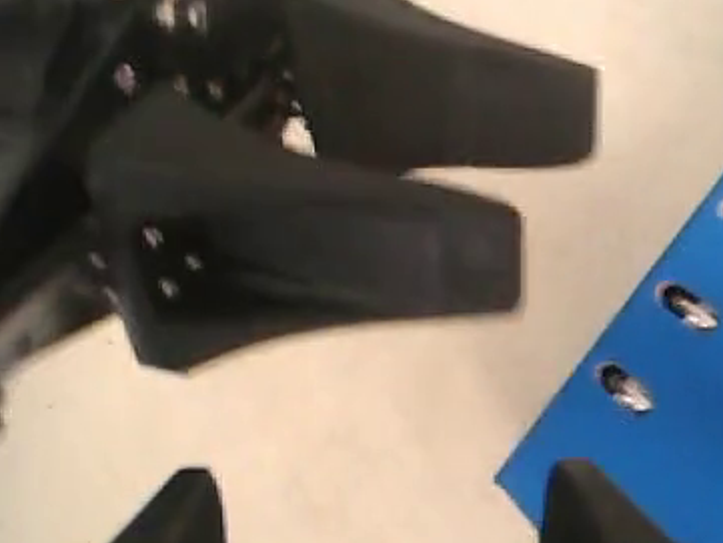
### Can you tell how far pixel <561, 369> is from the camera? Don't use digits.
twenty-three centimetres

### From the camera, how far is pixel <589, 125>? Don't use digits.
twenty centimetres

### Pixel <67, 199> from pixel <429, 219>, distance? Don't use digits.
seven centimetres

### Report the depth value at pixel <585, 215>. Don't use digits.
twenty-four centimetres

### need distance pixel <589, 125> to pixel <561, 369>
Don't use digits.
six centimetres

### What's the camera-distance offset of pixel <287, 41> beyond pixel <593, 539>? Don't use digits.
twelve centimetres

